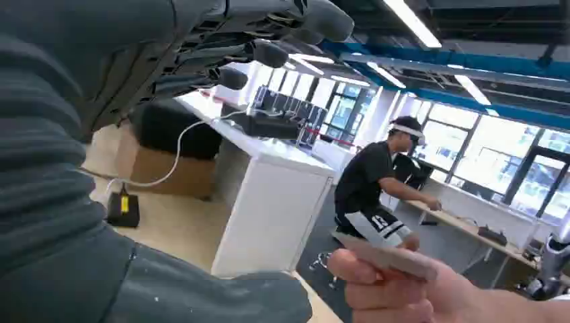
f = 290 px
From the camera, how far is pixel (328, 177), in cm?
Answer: About 56.6 cm.
